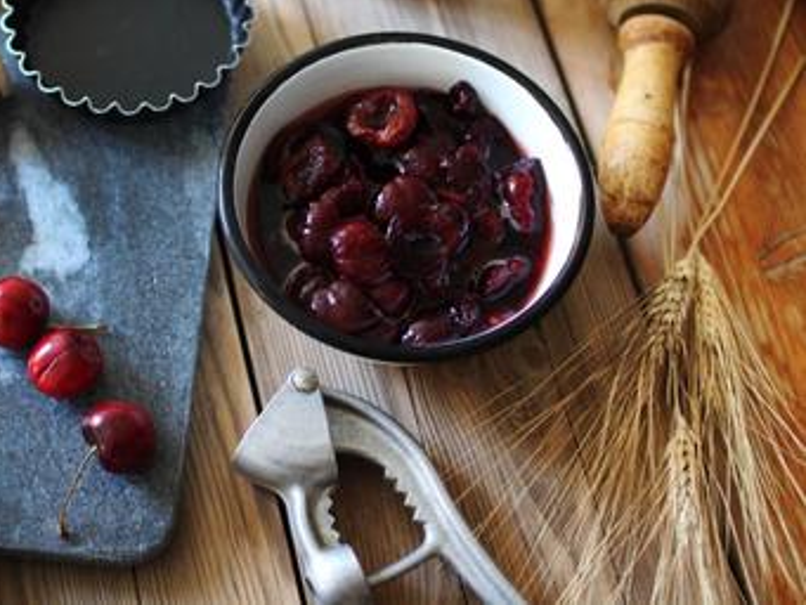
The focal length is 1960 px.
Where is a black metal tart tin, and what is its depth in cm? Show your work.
Position in the image: (126, 12)
Endpoints: (3, 17), (251, 8)
Apparent size = √((251 - 3)² + (17 - 8)²) = 248 px
Physical size ≈ 10.0 cm
Depth = focal length · physical size / apparent size = 1960 · 10.0 / 248 = 79.0 cm
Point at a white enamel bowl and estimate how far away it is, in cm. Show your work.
Position in the image: (414, 72)
Endpoints: (230, 133), (589, 199)
Apparent size = √((589 - 230)² + (199 - 133)²) = 365 px
Physical size ≈ 13.5 cm
Depth = focal length · physical size / apparent size = 1960 · 13.5 / 365 = 72.5 cm
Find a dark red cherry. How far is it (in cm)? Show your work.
Position in the image: (65, 362)
Endpoints: (31, 381), (98, 346)
Apparent size = √((98 - 31)² + (381 - 346)²) = 76 px
Physical size ≈ 2.7 cm
Depth = focal length · physical size / apparent size = 1960 · 2.7 / 76 = 69.6 cm
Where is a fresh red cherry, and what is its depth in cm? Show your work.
Position in the image: (112, 445)
Endpoints: (60, 535), (140, 407)
Apparent size = √((140 - 60)² + (535 - 407)²) = 151 px
Physical size ≈ 5.3 cm
Depth = focal length · physical size / apparent size = 1960 · 5.3 / 151 = 68.8 cm
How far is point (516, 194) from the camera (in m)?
0.720
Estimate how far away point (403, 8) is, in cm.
80.7
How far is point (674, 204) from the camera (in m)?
0.768
